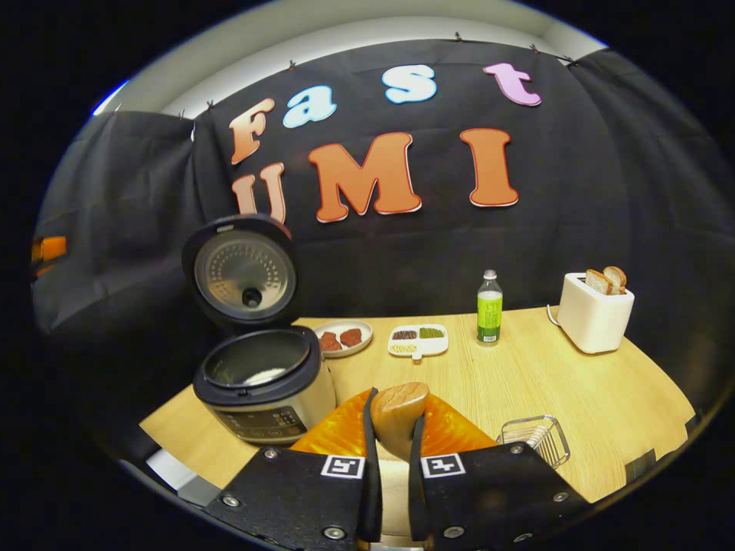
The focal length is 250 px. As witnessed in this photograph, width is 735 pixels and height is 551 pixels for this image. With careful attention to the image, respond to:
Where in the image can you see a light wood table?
(586,390)

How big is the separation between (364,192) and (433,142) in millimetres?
292

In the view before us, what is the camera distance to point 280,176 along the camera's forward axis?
82.6 cm

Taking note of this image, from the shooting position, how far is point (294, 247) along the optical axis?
15.84 inches

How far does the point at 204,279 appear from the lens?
1.245 ft

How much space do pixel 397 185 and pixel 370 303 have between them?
0.470 meters

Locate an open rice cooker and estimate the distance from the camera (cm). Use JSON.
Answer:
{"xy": [262, 383], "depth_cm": 28.5}

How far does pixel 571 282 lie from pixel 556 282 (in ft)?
0.828

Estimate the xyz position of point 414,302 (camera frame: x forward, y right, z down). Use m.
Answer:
(0.820, 0.161, 0.106)

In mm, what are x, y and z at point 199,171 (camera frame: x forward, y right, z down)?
(922, -874, -599)

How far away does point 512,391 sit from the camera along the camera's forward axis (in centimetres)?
34.5

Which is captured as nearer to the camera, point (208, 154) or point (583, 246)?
point (583, 246)

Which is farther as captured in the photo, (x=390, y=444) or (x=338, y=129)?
(x=338, y=129)

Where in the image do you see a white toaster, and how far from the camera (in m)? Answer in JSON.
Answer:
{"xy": [592, 312], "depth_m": 0.336}

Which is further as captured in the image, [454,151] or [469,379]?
[454,151]

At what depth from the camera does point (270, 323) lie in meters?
0.458

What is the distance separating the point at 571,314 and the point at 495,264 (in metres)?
0.317

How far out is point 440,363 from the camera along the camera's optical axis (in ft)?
1.653

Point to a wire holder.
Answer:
(537, 438)

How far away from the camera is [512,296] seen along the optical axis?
711 mm

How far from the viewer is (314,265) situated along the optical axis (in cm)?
89.9

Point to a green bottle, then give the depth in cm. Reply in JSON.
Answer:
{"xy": [488, 308], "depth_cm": 50.4}
